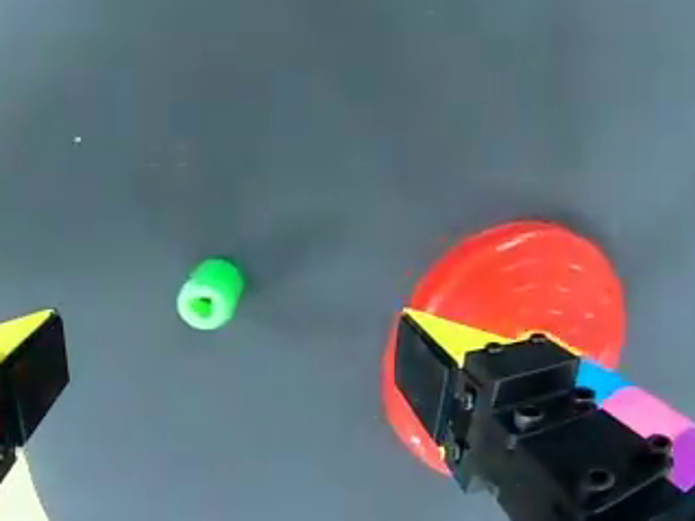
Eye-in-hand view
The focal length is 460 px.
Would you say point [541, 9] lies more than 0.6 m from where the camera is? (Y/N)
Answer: N
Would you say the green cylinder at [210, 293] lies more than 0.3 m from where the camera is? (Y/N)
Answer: N
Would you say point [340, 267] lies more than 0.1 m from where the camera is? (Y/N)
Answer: Y
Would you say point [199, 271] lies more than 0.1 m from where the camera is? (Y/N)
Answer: Y
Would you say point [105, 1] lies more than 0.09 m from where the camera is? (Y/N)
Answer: Y
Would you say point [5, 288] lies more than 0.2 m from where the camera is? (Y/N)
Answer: Y
